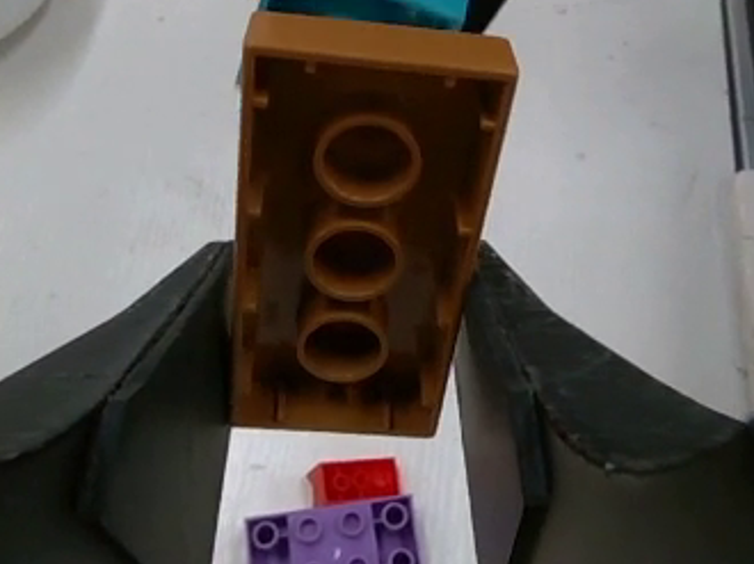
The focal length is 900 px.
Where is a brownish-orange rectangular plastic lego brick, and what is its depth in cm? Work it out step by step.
Position in the image: (373, 119)
Opposite edges: (238, 216), (479, 241)
Size in the image = √((479 − 238)² + (241 − 216)²) = 242 px
True size ≈ 3.1 cm
Depth = focal length × true size ÷ size in the image = 900 × 3.1 ÷ 242 = 11.5 cm
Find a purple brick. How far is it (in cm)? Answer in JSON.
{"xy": [321, 553], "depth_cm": 32.3}
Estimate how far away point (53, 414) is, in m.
0.08
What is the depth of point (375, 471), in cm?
34.8
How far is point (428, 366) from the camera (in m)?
0.13
